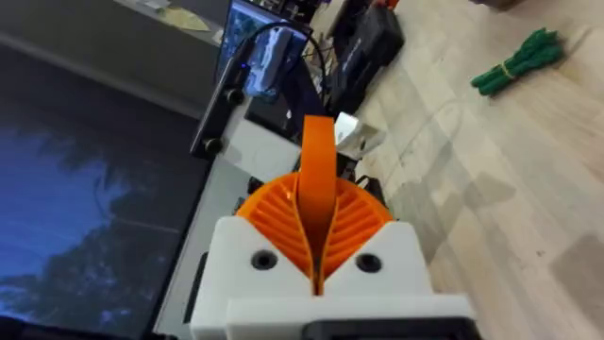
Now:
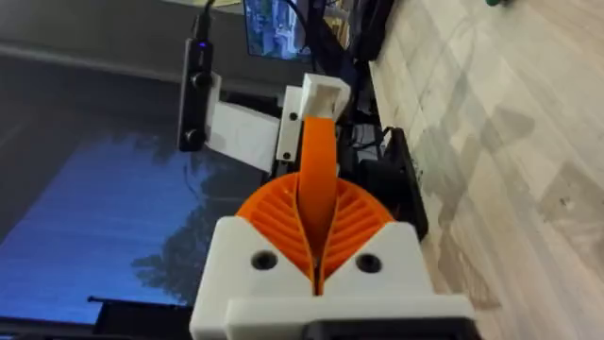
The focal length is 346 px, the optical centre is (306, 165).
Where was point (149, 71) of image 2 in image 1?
[89, 69]
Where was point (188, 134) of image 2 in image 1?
[206, 142]
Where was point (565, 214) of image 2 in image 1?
[541, 263]
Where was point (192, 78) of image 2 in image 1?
[227, 93]
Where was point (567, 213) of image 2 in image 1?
[542, 262]
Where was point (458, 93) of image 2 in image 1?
[441, 158]
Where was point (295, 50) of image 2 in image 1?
[261, 88]
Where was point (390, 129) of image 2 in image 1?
[367, 178]
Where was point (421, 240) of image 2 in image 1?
hidden
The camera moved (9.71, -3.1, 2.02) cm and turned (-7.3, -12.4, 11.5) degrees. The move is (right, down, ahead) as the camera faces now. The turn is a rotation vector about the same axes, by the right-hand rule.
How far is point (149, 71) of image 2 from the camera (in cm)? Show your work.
Match in image 1: (89, 69)
Lens distortion: small
Without the rotation = (89, 69) rotated by (7.3, 12.4, -11.5) degrees = (159, 69)
Parallax in x = 159 - 149 = 10 px
Pixels from centre = 159 - 306 = -147 px
Depth = (focal length · move right - pixels from centre · move ahead) / parallax = (346 · 9.71 - (-147) · 2.02) / 10 = (3359.66 - (-296.94)) / 10 = 3656.6 / 10 = 365.7 cm
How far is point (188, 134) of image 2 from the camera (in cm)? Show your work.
Match in image 1: (206, 142)
Lens distortion: small
Without the rotation = (206, 142) rotated by (7.3, 12.4, -11.5) degrees = (276, 112)
Parallax in x = 276 - 188 = 88 px
Pixels from centre = 276 - 306 = -30 px
Depth = (focal length · move right - pixels from centre · move ahead) / parallax = (346 · 9.71 - (-30) · 2.02) / 88 = (3359.66 - (-60.6)) / 88 = 3420.26 / 88 = 38.9 cm
